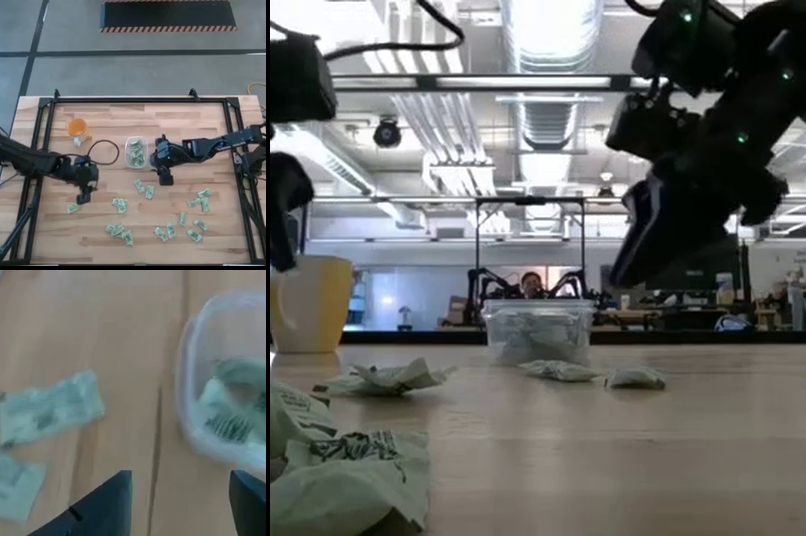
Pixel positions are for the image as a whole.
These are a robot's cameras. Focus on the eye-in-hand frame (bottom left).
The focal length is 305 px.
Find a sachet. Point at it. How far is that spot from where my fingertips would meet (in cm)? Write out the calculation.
Where the fingertips would meet: pixel (189, 487), depth: about 10.9 cm
Sachet: pixel (48, 406), depth: about 16.9 cm
Forward = object depth - fingertip depth = 16.9 - 10.9 = 6.0 cm
Right of the fingertips: about -7.3 cm
Down from the fingertips: about -3.5 cm
Total distance = sqrt(forward^2 + right^2 + down^2) = sqrt(6.0^2 + (-7.3)^2 + (-3.5)^2) = 10.1 cm
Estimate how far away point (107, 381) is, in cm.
18.4
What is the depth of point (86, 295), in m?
0.203
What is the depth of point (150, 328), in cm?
20.0
